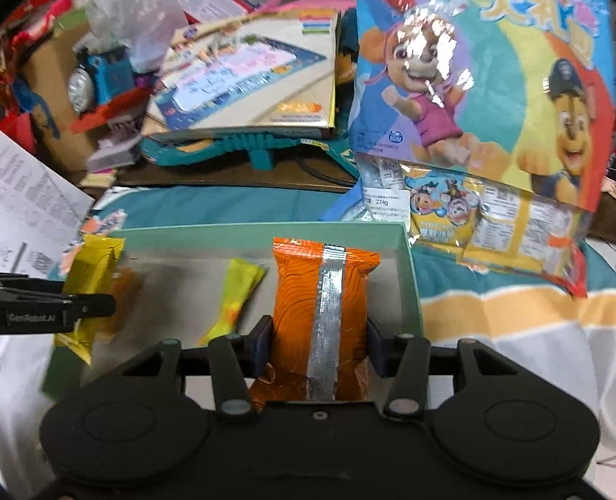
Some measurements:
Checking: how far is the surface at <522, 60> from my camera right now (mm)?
180 millimetres
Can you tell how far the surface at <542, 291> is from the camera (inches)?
9.9 inches
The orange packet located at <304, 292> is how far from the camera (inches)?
5.3 inches
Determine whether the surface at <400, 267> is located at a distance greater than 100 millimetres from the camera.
yes
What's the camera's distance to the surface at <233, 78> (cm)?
35.9 centimetres
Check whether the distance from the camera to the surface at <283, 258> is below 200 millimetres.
yes
